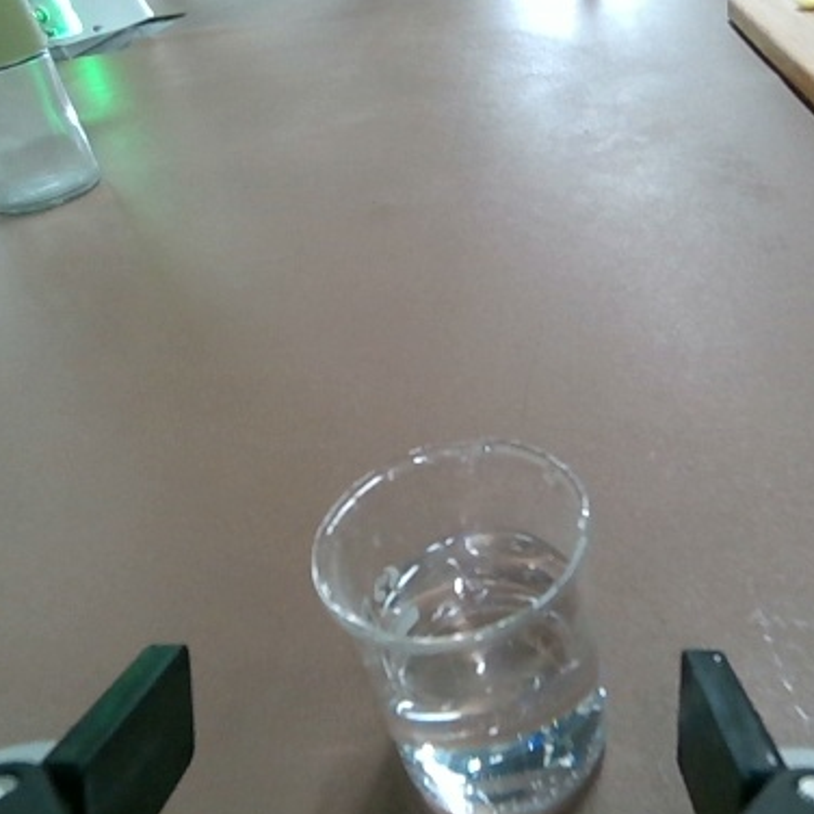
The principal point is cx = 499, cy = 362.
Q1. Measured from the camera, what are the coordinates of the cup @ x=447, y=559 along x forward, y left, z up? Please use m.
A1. (0.203, 0.013, -0.047)

